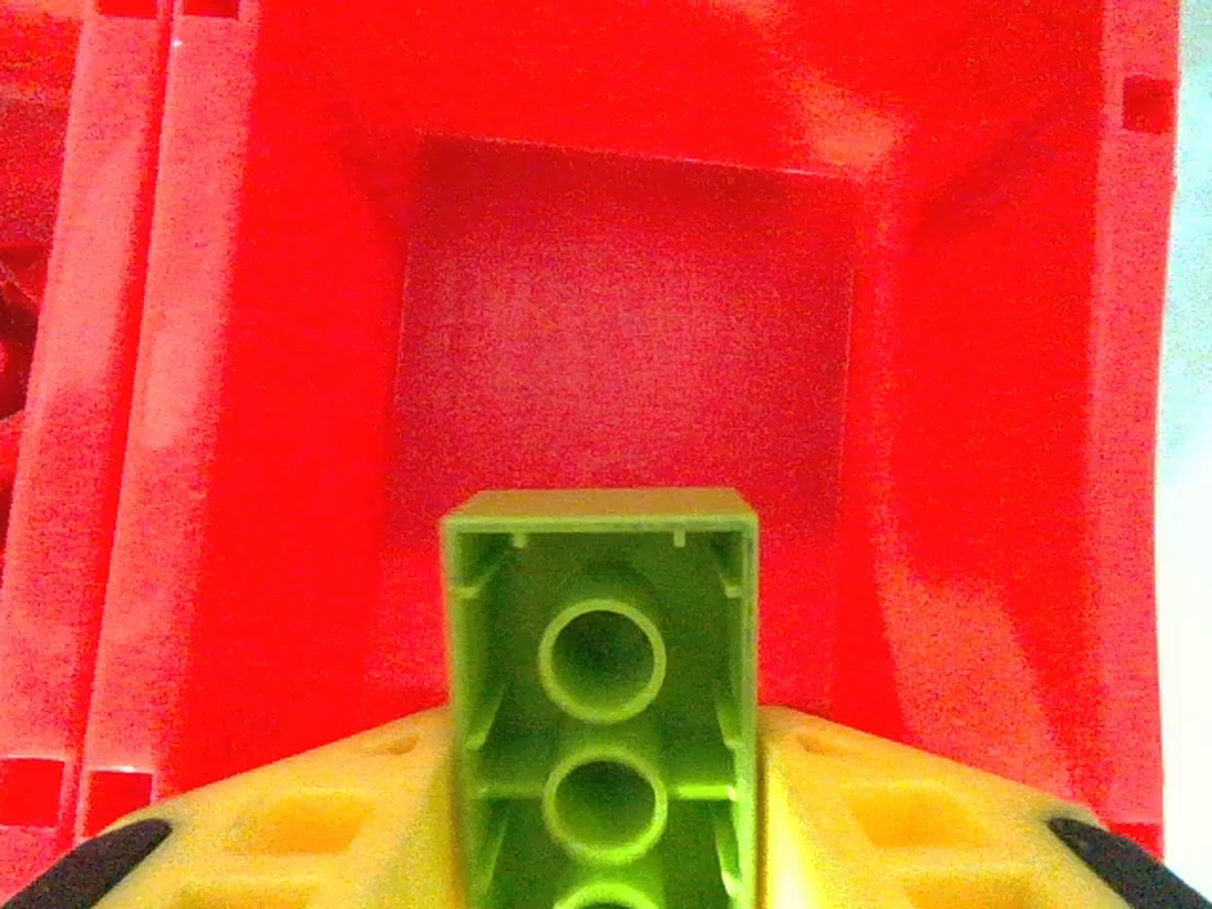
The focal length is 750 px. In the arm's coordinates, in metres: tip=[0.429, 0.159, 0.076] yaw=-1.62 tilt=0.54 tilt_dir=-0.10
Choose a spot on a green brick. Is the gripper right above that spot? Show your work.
Green brick: pixel (603, 644)
Where the gripper would land: (611, 744)
Offset right in the image ≈ -0.001 m
Offset up in the image ≈ 0.013 m
Image right, in the arm's axes = (cos(yaw), sin(yaw)) = (cos(-1.62), sin(-1.62)) = (-0.049, -0.999)
Image up, in the arm's axes = (-sin(yaw), cos(yaw)) = (0.999, -0.049)
Move = offset right · image right + offset up · image up = -0.001 · (-0.049, -0.999) + 0.013 · (0.999, -0.049) = (0.013, 0.000) m
Target = tip + move = (0.429, 0.159) + (0.013, 0.000) = (0.442, 0.159) m
Length of the move = √(0.013² + 0.000²) = 0.013 m
Lined up (within 0.02 m)? 0.013 < 0.02, so yes
